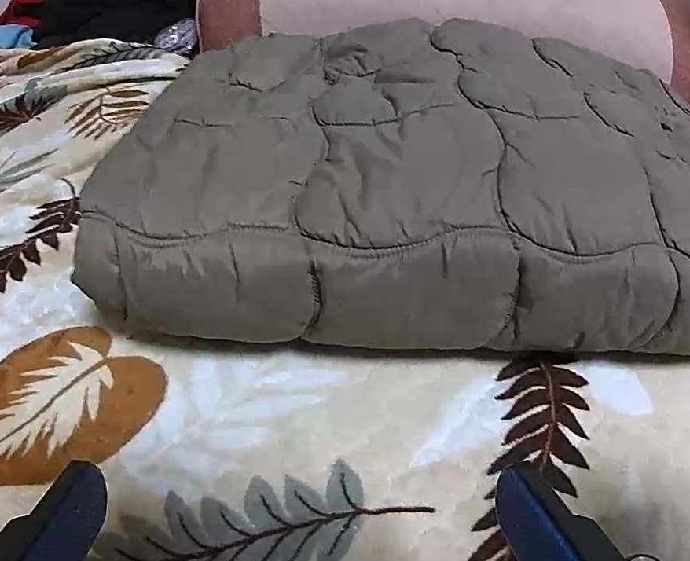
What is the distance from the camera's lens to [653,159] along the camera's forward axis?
0.852 feet

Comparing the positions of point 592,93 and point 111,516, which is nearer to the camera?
point 111,516

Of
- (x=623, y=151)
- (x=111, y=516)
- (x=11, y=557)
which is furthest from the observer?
(x=623, y=151)

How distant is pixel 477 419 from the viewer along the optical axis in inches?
9.56

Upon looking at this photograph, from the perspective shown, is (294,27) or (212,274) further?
(294,27)

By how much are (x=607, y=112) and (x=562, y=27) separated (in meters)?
0.405

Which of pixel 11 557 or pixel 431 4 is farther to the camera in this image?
pixel 431 4

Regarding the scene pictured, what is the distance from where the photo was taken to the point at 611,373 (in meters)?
0.268

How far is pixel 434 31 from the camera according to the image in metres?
0.363

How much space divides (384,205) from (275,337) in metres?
0.087

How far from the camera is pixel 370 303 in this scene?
8.89 inches

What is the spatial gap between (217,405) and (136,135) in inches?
6.82

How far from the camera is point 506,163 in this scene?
23.2cm

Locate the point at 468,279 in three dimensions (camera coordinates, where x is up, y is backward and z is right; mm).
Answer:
(1, -220, 57)

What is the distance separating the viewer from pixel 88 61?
591 mm

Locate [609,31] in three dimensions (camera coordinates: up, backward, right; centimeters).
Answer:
(37.6, -57.2, 39.6)

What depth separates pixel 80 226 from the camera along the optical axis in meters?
0.226

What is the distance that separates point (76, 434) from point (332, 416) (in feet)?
0.461

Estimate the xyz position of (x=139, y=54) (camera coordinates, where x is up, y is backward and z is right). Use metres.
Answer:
(0.336, -0.603, -0.287)

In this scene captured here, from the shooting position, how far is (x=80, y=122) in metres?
0.504

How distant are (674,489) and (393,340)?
0.185 metres

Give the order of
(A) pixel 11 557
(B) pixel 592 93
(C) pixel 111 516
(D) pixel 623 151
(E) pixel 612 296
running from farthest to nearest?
(B) pixel 592 93 → (D) pixel 623 151 → (E) pixel 612 296 → (C) pixel 111 516 → (A) pixel 11 557

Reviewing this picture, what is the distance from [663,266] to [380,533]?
19.7 cm
